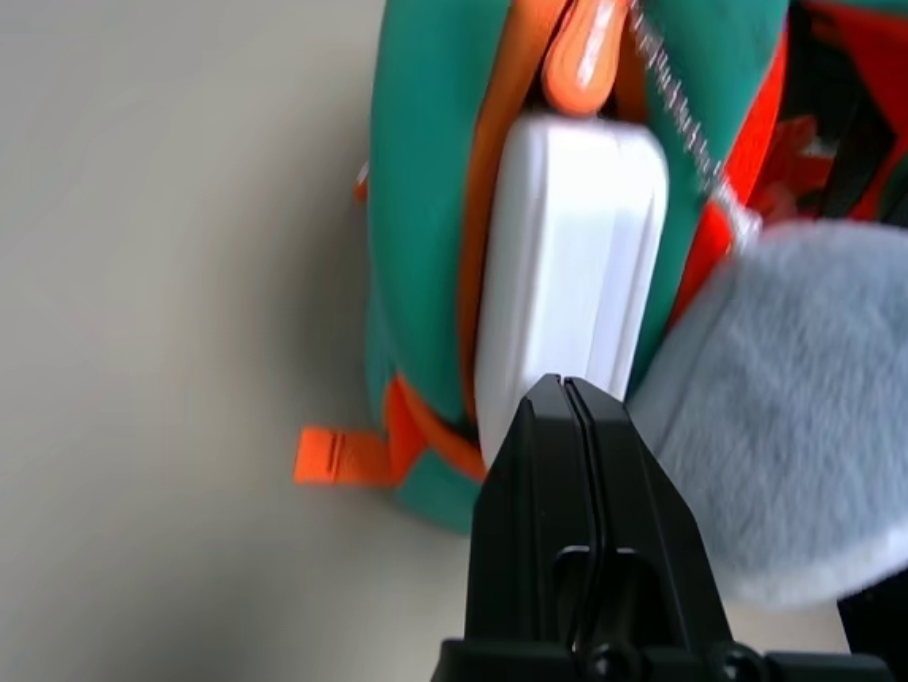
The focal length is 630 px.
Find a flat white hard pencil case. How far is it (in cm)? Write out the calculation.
Position in the image: (568, 276)
Edges: (483, 286), (644, 305)
Size in the image = sqrt((644 - 483)^2 + (305 - 286)^2) = 162 px
Physical size ≈ 3.4 cm
Depth = focal length * physical size / size in the image = 630 * 3.4 / 162 = 13.2 cm
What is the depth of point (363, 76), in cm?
38.3
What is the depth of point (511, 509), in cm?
8.9
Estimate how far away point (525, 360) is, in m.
0.128
